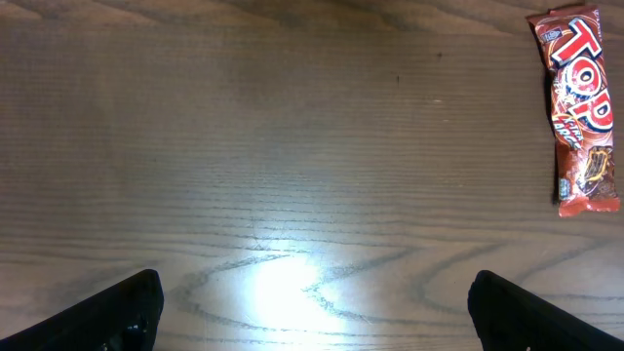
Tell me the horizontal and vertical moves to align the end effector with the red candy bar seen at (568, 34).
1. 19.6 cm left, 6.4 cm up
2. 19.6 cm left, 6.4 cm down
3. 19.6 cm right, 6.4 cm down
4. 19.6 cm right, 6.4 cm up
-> 4.
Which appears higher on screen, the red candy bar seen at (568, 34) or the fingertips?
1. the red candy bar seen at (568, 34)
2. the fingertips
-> 1.
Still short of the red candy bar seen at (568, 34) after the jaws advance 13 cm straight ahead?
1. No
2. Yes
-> 2.
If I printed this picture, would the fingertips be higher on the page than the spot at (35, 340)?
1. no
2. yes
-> 2.
